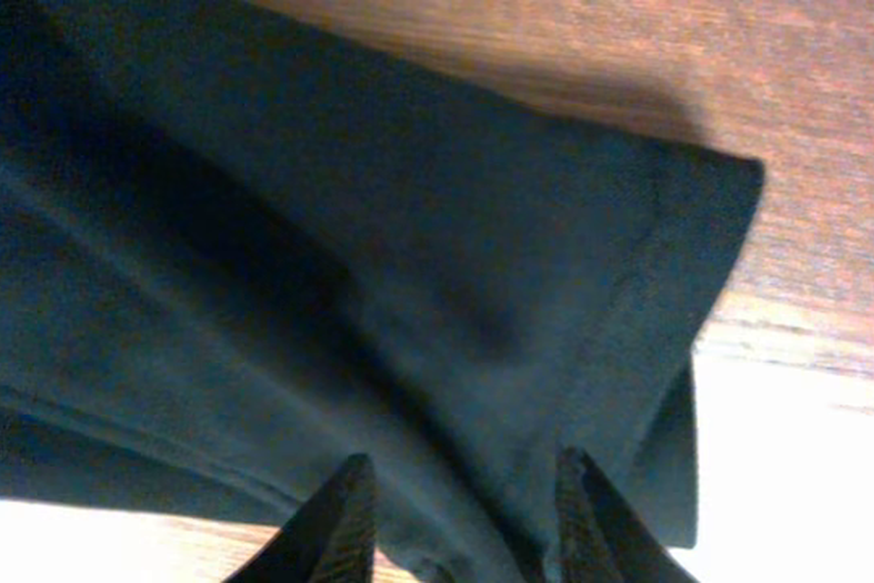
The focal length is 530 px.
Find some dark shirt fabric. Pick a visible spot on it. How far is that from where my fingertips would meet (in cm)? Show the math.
Where the fingertips would meet: at (445, 482), depth ≈ 9.5 cm
Dark shirt fabric: at (298, 259), depth ≈ 13.8 cm
Ahead = object depth - fingertip depth = 13.8 - 9.5 = 4.3 cm
Right of the fingertips ≈ -3.9 cm
Down from the fingertips ≈ -4.3 cm
Distance = sqrt(ahead^2 + right^2 + down^2) = sqrt(4.3^2 + (-3.9)^2 + (-4.3)^2) = 7.2 cm
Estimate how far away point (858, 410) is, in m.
0.140
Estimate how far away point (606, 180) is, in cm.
11.9
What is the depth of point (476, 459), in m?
0.140
